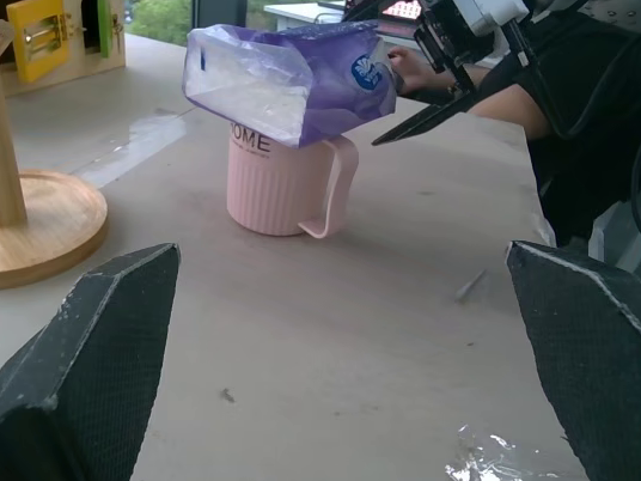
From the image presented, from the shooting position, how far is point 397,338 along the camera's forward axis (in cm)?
27.6

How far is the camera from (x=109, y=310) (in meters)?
0.07

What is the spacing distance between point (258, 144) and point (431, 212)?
6.91 inches

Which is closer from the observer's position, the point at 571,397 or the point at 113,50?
the point at 571,397

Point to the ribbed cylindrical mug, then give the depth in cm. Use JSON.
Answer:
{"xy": [281, 183], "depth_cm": 31.4}

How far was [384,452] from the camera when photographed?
213mm

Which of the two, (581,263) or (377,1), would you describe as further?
(377,1)

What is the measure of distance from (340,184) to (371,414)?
0.15 meters

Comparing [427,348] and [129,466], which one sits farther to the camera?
[427,348]

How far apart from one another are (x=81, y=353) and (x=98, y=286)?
0.01 metres

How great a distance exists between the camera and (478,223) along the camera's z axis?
1.328ft

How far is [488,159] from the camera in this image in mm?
535

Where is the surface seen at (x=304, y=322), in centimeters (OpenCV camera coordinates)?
(-0.9, 4.7, 27.4)

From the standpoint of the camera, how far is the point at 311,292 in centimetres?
29.7

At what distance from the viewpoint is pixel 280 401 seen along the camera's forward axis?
0.23 m

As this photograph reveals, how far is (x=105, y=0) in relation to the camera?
0.53 m

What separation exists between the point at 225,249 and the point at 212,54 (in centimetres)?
12.6

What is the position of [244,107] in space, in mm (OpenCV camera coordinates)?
(-46, -80, 281)
